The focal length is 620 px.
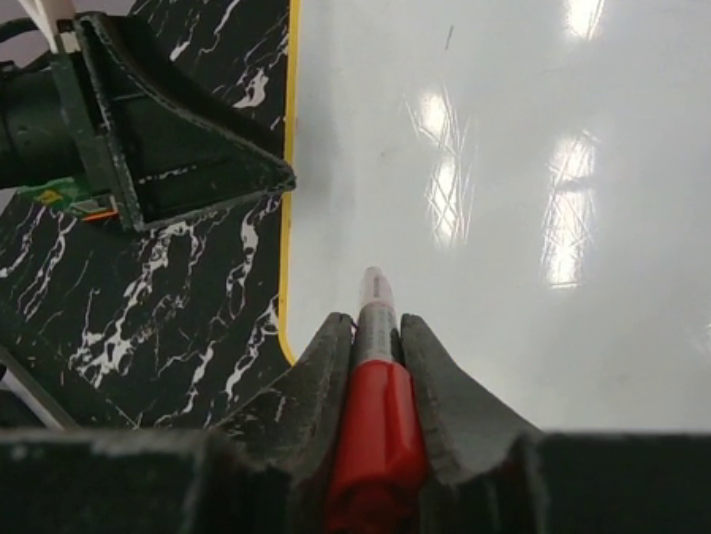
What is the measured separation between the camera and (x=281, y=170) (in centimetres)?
31.8

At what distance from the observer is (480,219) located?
300 mm

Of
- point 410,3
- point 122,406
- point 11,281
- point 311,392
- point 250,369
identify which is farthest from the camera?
point 11,281

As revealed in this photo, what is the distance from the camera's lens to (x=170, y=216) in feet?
1.016

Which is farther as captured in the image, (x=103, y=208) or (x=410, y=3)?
(x=103, y=208)

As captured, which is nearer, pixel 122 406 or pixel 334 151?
pixel 334 151

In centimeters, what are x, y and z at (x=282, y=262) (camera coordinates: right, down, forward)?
(-4.7, -0.3, 40.3)

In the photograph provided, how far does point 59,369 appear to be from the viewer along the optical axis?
22.26 inches

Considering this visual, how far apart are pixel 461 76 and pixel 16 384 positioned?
0.497 metres

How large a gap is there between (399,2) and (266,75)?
11.02 inches

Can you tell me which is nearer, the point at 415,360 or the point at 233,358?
the point at 415,360

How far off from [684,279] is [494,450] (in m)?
0.220

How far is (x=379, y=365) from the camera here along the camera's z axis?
111 millimetres

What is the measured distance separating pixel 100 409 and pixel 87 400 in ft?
0.061

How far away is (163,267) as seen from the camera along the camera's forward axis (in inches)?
21.37

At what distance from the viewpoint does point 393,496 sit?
7.6cm

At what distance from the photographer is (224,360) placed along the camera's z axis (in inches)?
19.02

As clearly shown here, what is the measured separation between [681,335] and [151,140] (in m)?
0.259

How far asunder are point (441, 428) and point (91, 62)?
10.73 inches

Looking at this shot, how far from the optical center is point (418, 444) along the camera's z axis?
0.080 meters

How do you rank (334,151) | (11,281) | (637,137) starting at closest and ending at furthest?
(637,137), (334,151), (11,281)

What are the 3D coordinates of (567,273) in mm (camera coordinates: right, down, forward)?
(99, 3, 285)

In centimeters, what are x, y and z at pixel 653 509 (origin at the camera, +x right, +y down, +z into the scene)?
(1.5, 1.2, 3.1)
